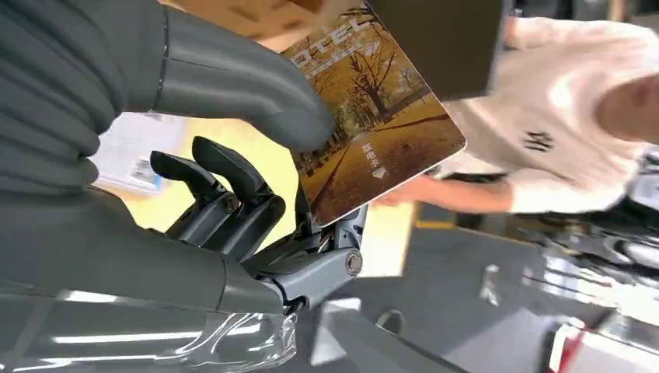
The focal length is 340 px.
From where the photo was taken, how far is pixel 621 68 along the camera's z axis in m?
0.666

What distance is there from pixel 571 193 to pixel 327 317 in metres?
1.223

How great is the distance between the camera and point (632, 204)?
1.593 meters

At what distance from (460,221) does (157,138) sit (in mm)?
2546

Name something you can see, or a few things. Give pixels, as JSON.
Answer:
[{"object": "card", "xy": [374, 132]}]

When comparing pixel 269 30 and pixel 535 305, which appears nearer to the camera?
pixel 269 30

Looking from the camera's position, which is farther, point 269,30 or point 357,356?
point 357,356

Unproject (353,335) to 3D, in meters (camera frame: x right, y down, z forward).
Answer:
(0.104, 0.662, 1.516)

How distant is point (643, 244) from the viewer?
1.531 m

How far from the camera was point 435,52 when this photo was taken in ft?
1.162

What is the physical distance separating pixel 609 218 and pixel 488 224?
804mm

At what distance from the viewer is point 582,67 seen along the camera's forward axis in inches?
27.42

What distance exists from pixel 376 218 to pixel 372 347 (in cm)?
103.3

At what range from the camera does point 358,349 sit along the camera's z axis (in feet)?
4.841

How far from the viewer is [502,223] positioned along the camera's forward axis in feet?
7.720

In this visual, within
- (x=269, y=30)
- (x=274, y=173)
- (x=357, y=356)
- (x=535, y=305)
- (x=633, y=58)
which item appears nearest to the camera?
(x=269, y=30)

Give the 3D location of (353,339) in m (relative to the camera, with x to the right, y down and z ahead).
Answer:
(0.103, 0.674, 1.503)

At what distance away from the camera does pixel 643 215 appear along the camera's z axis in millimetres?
1569
